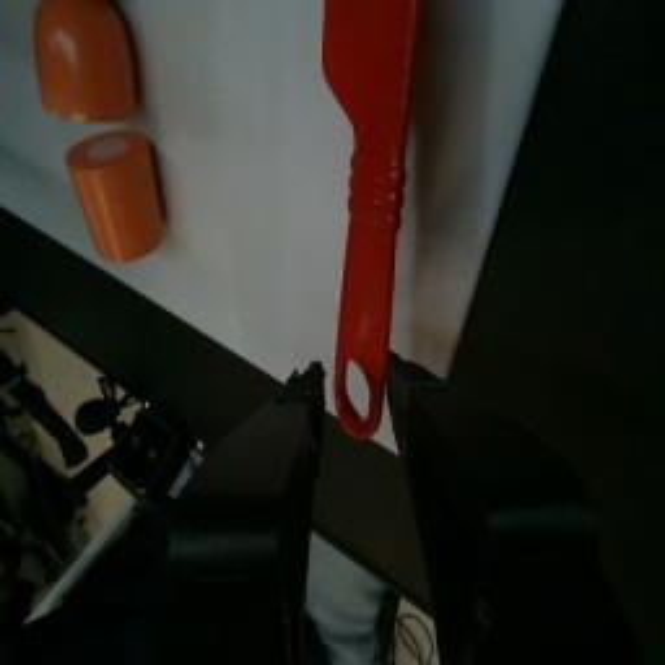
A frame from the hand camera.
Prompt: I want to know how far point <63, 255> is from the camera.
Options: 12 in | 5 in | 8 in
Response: 12 in

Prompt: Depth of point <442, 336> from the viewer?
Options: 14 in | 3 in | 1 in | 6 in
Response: 6 in

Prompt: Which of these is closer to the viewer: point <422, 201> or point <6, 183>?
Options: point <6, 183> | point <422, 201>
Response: point <422, 201>

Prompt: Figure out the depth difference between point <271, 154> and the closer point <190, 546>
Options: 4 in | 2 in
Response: 4 in

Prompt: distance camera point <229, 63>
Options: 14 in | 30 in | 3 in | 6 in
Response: 6 in

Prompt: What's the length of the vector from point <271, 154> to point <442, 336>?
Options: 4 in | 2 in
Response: 4 in

